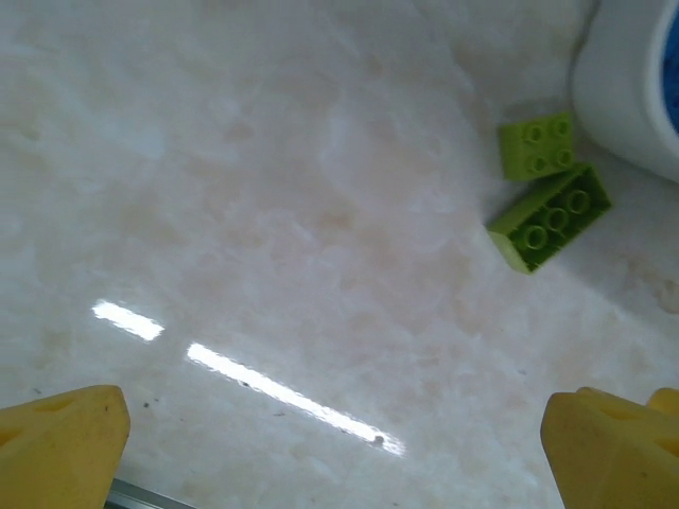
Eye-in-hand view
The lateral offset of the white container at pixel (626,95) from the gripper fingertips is 138 mm right.
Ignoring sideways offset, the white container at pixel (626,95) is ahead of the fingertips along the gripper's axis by 142 mm.
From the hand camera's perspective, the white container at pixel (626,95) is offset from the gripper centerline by 55 mm up.
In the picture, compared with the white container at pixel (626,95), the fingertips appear lower.
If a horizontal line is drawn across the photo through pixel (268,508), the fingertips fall above it.
